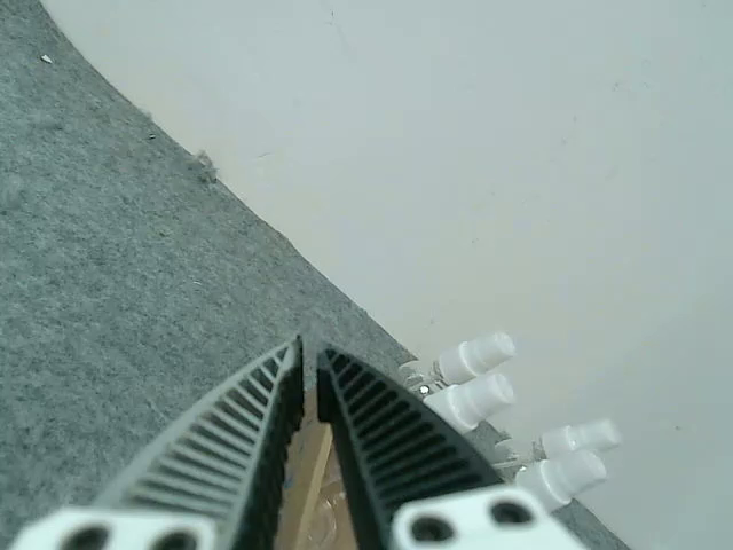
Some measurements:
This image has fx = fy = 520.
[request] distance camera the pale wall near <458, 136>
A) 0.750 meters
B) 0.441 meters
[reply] B) 0.441 meters
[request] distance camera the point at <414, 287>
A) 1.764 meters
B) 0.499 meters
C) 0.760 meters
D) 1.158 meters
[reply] B) 0.499 meters
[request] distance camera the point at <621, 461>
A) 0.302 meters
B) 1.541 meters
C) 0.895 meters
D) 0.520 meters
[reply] D) 0.520 meters
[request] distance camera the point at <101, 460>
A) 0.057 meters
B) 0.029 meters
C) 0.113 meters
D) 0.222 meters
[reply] D) 0.222 meters
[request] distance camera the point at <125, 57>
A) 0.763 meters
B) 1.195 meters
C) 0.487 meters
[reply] C) 0.487 meters
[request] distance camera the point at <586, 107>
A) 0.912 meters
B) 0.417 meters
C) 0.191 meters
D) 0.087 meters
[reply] B) 0.417 meters
